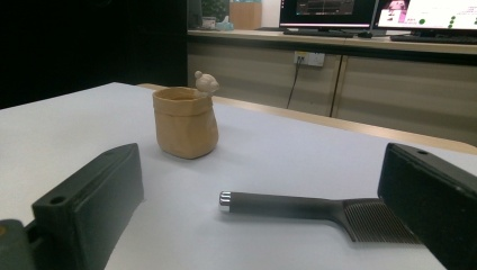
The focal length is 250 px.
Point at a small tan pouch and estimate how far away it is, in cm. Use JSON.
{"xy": [186, 123], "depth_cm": 29.6}
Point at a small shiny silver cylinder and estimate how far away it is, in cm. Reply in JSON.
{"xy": [225, 194], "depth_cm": 22.8}
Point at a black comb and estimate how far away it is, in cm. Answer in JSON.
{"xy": [370, 222], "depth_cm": 21.4}
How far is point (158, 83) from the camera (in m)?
1.465
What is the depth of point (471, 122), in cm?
114.6
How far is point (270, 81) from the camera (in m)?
1.604
